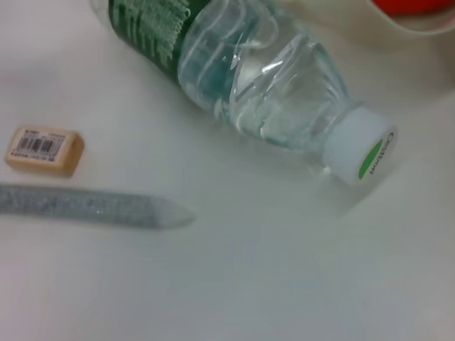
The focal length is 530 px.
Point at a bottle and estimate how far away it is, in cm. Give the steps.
Location: (241, 56)
Edges: (210, 111), (292, 16)
Span in the image = √((292 − 210)² + (111 − 16)²) = 125 px
Real span ≈ 5.8 cm
Depth = focal length × real span / span in the image = 530 × 5.8 / 125 = 24.6 cm
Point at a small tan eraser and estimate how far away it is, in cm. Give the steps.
Location: (51, 151)
Edges: (42, 171), (48, 128)
Span in the image = √((48 − 42)² + (171 − 128)²) = 43 px
Real span ≈ 2.3 cm
Depth = focal length × real span / span in the image = 530 × 2.3 / 43 = 28.3 cm
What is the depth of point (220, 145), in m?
0.280
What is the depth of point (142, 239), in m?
0.259
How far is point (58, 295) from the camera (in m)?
0.249
